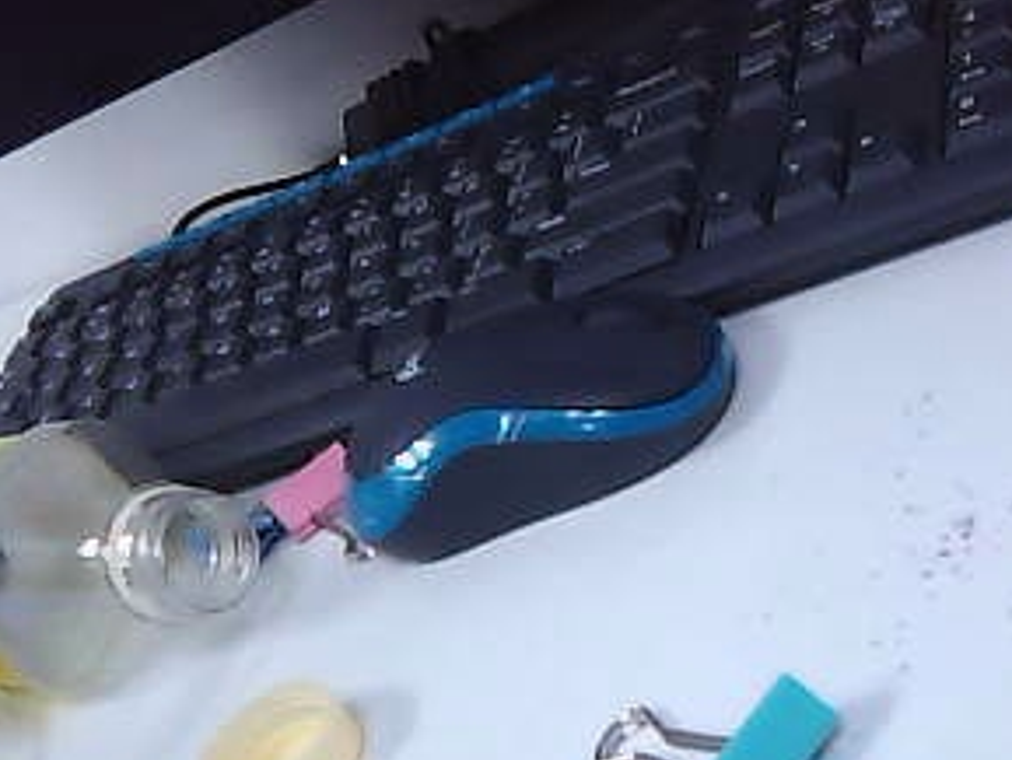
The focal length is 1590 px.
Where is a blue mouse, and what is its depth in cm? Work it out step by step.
Location: (527, 418)
Endpoints: (351, 485), (722, 337)
Size in pixels = sqrt((722 - 351)**2 + (485 - 337)**2) = 399 px
Real size ~ 9.0 cm
Depth = focal length * real size / size in pixels = 1590 * 9.0 / 399 = 35.9 cm
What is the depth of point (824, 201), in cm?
37.3
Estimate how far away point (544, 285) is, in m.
0.41
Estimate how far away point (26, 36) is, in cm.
56.1
